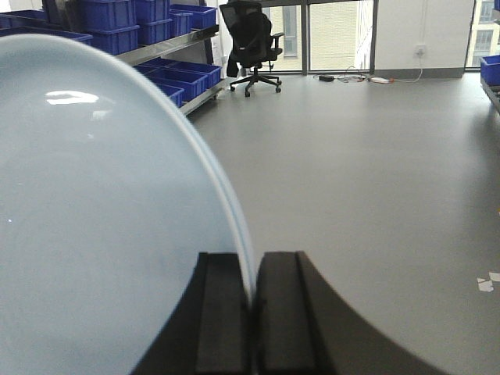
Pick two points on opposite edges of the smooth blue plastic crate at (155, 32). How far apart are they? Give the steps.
True size ≈ 15.0 cm
Opposite edges: (153, 22), (157, 42)
Apparent size = √((157 − 153)² + (42 − 22)²) = 20 px
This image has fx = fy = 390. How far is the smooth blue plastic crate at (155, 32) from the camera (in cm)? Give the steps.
Distance = focal length × true size / apparent size = 390 × 15.0 / 20 = 292.5 cm
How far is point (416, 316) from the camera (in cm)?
132.9
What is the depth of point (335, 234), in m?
1.800
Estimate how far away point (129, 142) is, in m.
0.144
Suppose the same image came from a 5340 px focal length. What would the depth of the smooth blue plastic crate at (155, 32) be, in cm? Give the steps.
Distance = focal length × true size / apparent size = 5340 × 15.0 / 20 = 4005.0 cm
